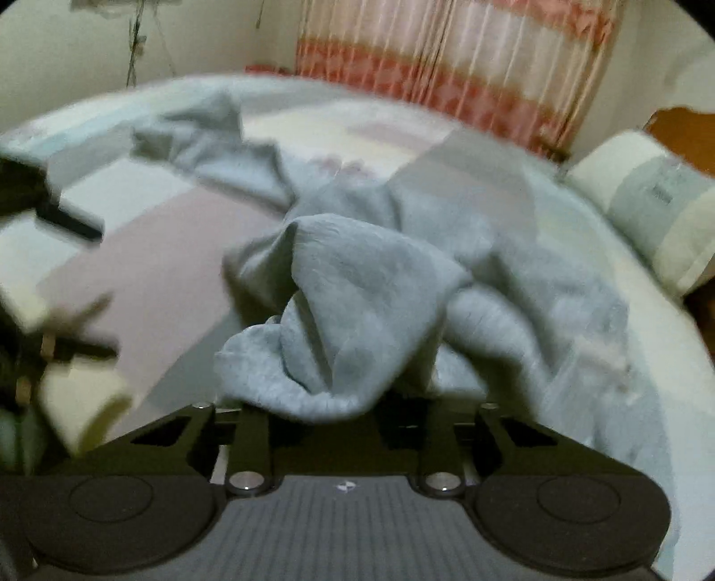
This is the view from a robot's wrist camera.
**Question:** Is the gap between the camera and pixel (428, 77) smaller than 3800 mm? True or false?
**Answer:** True.

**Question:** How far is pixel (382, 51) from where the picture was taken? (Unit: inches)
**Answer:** 74.8 in.

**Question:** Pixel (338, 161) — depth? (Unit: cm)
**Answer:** 47.3 cm.

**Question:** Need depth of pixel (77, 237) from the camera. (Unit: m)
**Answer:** 0.157 m.

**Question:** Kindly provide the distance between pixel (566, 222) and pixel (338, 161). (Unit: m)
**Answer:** 0.447 m.

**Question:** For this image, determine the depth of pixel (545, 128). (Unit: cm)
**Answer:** 162.2 cm.

